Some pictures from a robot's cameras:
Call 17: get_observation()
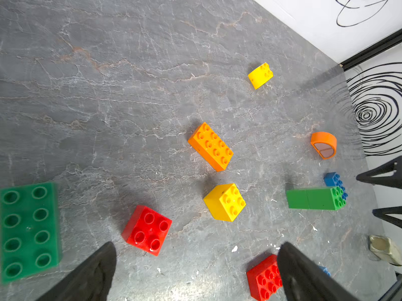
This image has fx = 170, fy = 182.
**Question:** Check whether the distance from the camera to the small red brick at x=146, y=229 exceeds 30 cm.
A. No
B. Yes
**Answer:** A. No

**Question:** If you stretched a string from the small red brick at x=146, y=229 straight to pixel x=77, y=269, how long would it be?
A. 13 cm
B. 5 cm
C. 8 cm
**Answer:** C. 8 cm

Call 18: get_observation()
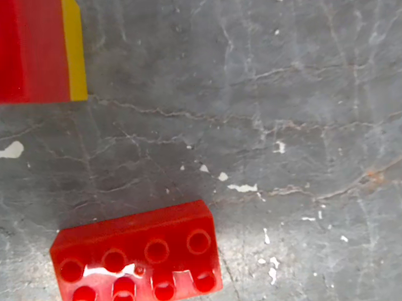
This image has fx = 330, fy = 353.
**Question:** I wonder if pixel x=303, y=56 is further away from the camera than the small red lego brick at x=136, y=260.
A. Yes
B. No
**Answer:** A. Yes

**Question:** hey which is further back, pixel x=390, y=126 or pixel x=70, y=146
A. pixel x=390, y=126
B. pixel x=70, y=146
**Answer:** A. pixel x=390, y=126

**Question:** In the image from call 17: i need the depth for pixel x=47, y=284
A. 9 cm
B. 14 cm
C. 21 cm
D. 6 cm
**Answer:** B. 14 cm

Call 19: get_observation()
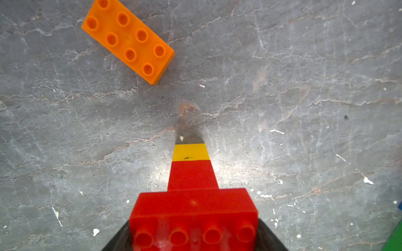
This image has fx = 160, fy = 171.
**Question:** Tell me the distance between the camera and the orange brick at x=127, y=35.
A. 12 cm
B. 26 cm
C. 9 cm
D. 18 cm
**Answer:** A. 12 cm

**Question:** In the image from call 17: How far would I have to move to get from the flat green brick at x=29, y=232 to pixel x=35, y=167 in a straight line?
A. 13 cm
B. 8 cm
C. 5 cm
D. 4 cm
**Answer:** C. 5 cm

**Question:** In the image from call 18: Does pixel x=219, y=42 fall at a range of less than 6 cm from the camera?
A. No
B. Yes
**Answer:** A. No

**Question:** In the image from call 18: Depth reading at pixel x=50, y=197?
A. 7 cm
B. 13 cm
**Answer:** B. 13 cm

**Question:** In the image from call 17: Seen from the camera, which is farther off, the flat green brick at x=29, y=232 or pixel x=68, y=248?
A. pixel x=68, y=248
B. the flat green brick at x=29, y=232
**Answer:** A. pixel x=68, y=248

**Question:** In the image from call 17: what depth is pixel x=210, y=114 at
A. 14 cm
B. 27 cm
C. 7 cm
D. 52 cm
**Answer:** B. 27 cm

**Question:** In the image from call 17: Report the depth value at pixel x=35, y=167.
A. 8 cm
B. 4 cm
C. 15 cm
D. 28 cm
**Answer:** C. 15 cm

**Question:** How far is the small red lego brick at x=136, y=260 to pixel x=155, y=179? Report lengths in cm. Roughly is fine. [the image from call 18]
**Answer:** 3 cm

